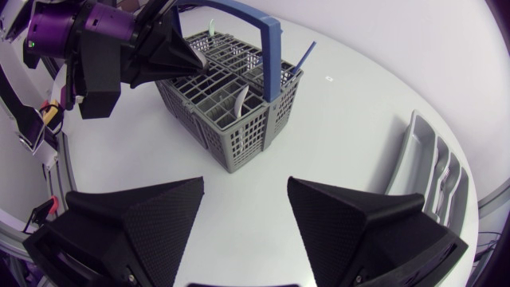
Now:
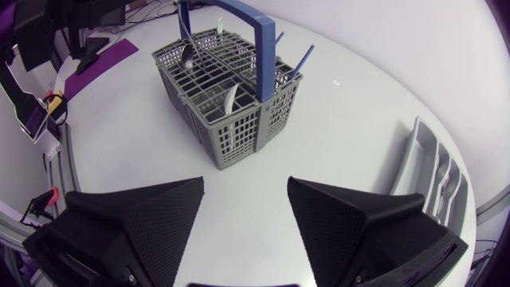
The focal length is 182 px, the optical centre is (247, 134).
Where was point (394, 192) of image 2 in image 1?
[391, 188]
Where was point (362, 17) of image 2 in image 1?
[355, 10]
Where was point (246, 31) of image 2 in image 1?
[241, 31]
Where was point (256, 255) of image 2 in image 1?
[259, 254]
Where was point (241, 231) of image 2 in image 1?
[244, 231]
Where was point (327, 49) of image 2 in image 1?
[322, 44]
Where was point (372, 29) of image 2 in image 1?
[366, 23]
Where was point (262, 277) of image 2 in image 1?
[266, 274]
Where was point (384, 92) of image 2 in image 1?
[381, 85]
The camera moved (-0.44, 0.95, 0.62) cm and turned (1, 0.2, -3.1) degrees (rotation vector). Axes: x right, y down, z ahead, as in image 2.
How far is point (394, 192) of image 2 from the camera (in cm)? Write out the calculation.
Same point in image 1: (391, 188)
Lens distortion: too large to triangulate
Estimated depth ≈ 20.6 cm
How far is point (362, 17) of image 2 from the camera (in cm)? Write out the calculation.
Same point in image 1: (355, 10)
Lens distortion: too large to triangulate
Estimated depth ≈ 43.6 cm
